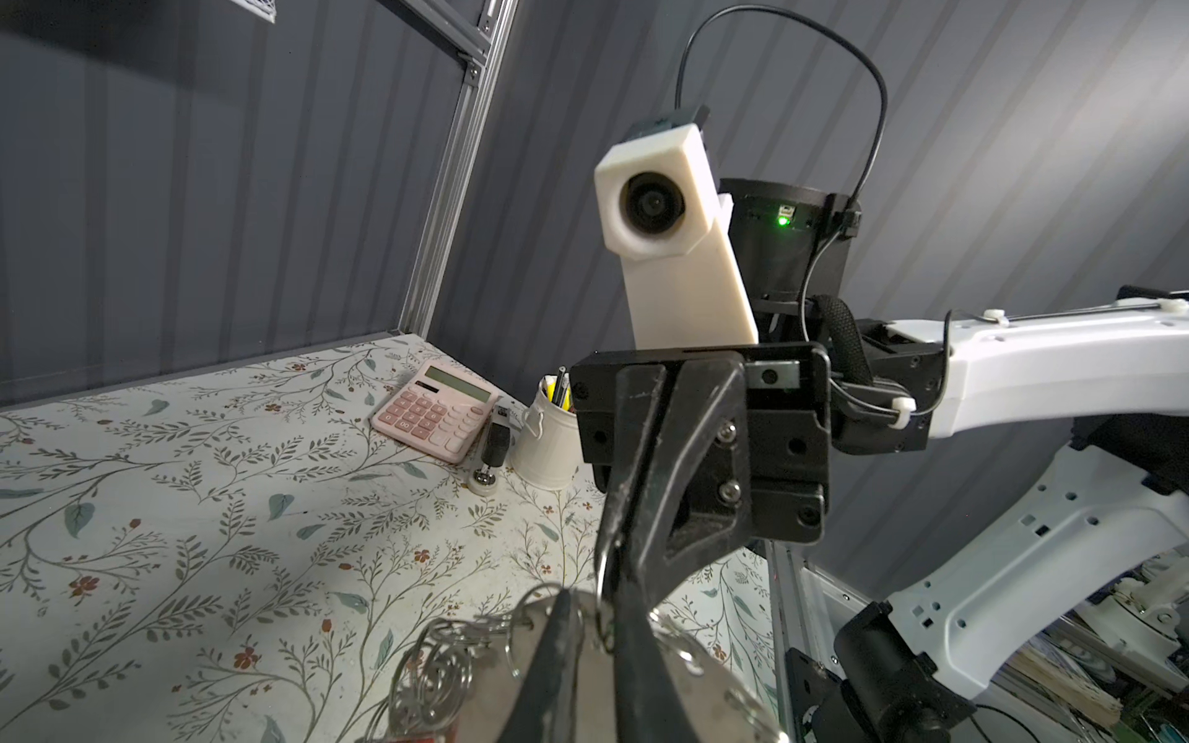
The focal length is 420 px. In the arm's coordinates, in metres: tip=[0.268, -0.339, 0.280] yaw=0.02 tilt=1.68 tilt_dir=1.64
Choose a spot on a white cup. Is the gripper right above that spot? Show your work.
White cup: pixel (547, 452)
Spot straight below the gripper: below the picture
Gap right in the picture ≈ 0.020 m
Gap up in the picture ≈ 0.402 m
Picture right, in the arm's axes = (cos(yaw), sin(yaw)) = (cos(0.02), sin(0.02)) = (1.000, 0.020)
Picture up, in the arm's axes = (-sin(yaw), cos(yaw)) = (-0.020, 1.000)
Move = gap right × picture right + gap up × picture up = 0.020 × (1.000, 0.020) + 0.402 × (-0.020, 1.000) = (0.012, 0.402) m
Target = tip + move = (0.268, -0.339) + (0.012, 0.402) = (0.280, 0.063) m
Distance to move = √(0.012² + 0.402²) = 0.402 m
Lined up (within 0.02 m)? 0.402 ≥ 0.02, so no
